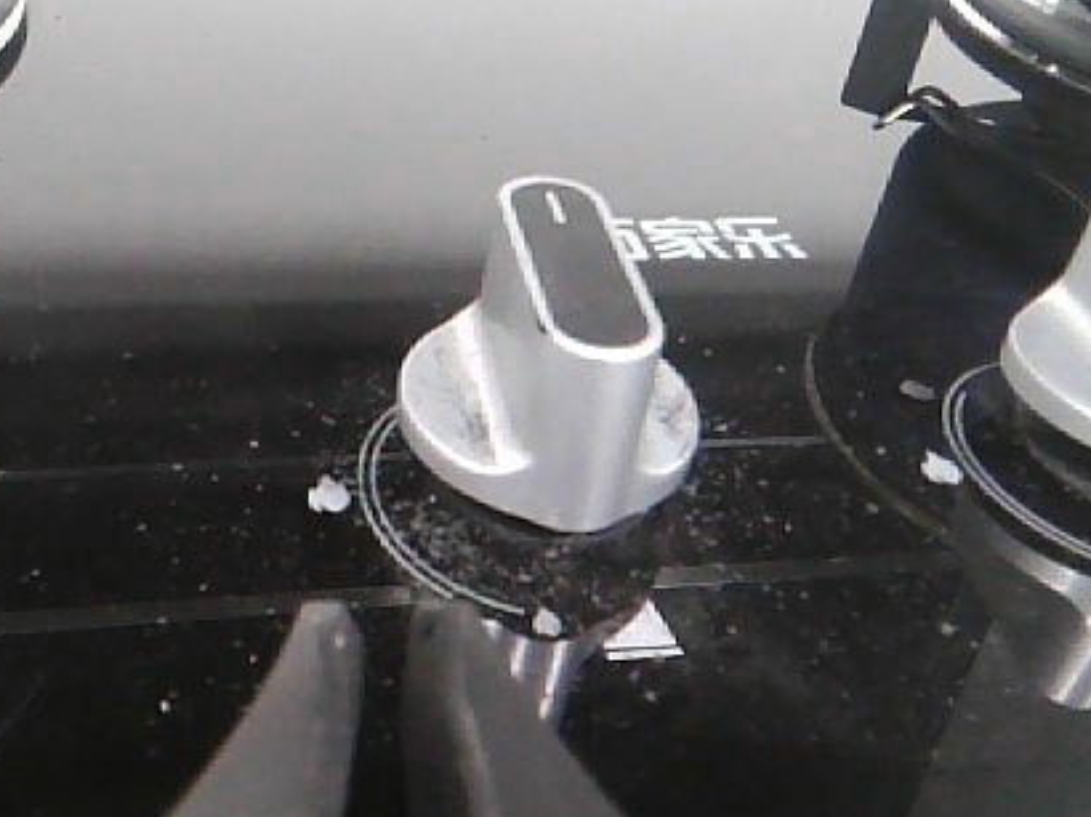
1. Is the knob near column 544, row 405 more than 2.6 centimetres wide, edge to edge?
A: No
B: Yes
B
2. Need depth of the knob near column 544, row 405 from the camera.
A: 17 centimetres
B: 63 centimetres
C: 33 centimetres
A
